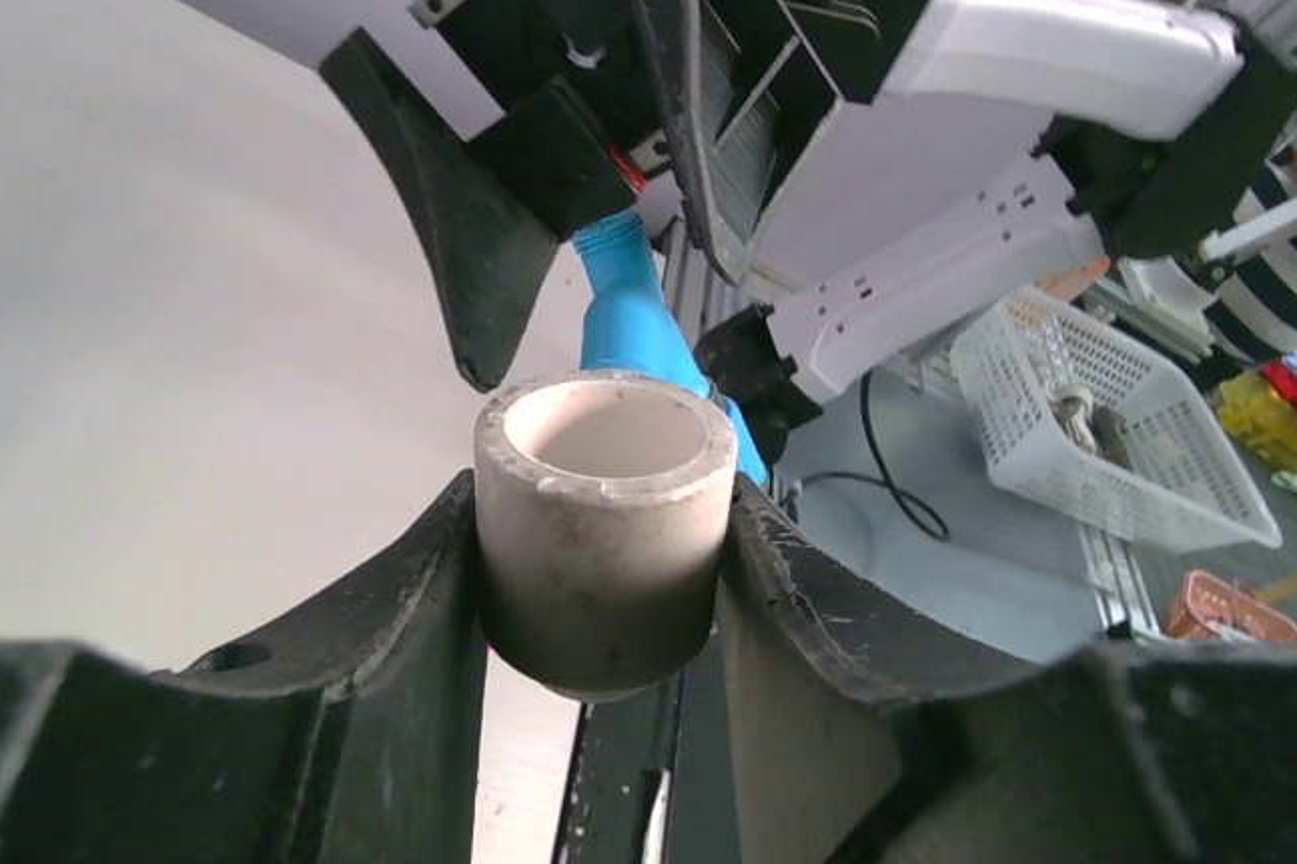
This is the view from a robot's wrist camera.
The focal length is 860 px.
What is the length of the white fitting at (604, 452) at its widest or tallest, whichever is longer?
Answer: approx. 1.8 in
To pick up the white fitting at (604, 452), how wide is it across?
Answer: approx. 1.2 in
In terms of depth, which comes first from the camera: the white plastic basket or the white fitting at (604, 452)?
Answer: the white fitting
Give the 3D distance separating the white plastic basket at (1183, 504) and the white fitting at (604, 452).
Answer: approx. 36.7 in
